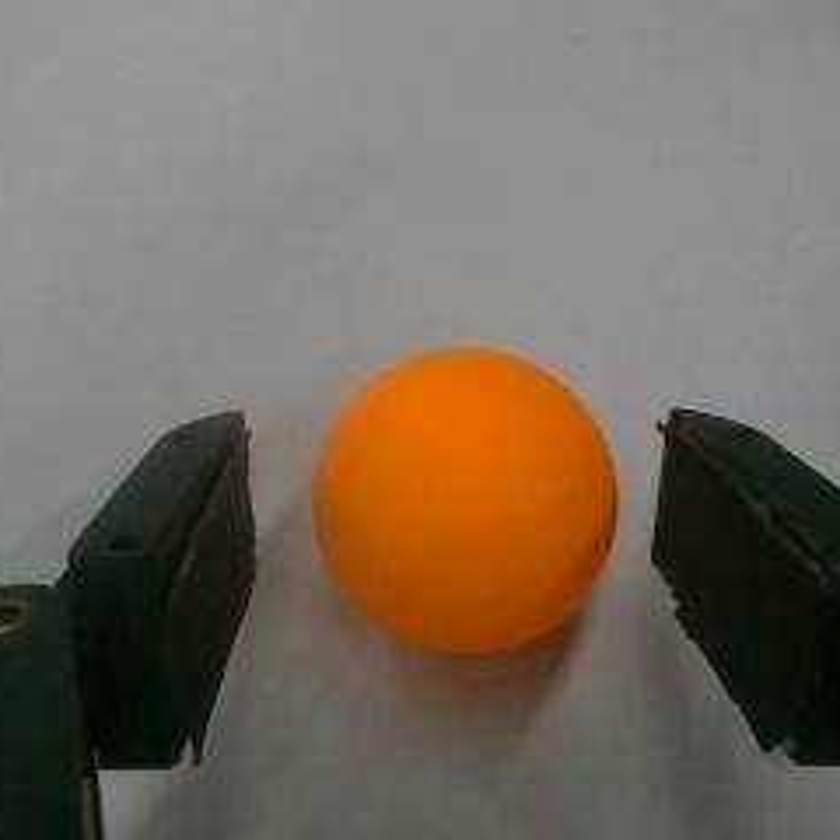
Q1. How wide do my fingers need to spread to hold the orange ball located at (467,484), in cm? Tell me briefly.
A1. The orange ball located at (467,484) has a width of 3.7 cm.

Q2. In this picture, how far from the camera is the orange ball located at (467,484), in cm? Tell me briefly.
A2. The camera sees the orange ball located at (467,484) at a depth of 8.5 cm.

